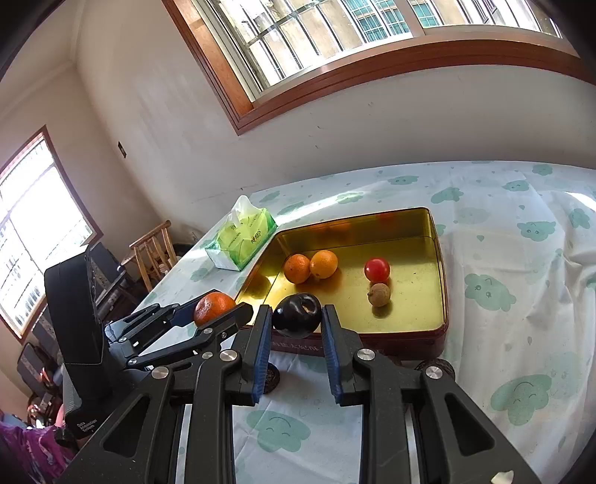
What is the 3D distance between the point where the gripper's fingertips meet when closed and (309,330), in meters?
0.018

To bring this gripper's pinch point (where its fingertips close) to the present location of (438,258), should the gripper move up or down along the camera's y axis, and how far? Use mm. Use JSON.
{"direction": "up", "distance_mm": 31}

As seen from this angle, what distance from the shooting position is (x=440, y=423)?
0.040 meters

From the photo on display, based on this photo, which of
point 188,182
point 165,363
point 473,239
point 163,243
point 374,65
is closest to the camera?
point 165,363

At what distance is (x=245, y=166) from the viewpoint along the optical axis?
0.978m

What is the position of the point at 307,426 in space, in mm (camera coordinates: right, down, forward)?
(9, 158, 166)

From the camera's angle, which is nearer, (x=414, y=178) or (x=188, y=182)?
(x=414, y=178)

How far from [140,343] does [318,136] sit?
0.732 m

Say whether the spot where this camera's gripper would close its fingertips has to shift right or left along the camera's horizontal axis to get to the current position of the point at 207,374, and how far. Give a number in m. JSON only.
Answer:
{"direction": "left", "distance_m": 0.031}

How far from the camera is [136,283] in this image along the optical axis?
5.961 ft

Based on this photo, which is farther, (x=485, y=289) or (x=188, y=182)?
(x=188, y=182)

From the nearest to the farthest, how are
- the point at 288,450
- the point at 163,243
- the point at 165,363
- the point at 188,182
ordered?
the point at 165,363
the point at 288,450
the point at 163,243
the point at 188,182

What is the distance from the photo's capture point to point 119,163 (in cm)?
198.7

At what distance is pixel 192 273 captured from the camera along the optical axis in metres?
0.516

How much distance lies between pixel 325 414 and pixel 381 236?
239 millimetres

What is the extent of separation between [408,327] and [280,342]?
13.2 centimetres

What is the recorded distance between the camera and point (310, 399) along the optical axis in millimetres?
188

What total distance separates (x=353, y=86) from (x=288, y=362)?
2.163ft

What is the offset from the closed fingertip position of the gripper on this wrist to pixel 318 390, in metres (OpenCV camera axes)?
(0.019, 0.096, 0.063)

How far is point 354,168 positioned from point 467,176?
405 millimetres

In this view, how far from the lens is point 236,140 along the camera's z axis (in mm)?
890

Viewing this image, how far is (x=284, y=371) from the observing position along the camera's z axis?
0.739 feet

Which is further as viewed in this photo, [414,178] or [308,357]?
[414,178]

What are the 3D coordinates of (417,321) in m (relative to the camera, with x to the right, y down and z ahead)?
(0.122, 0.069, 0.202)

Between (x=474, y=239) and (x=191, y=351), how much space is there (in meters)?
0.329

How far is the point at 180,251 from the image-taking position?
2.321 meters

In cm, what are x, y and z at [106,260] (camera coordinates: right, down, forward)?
(-212.2, 8.0, 190.5)
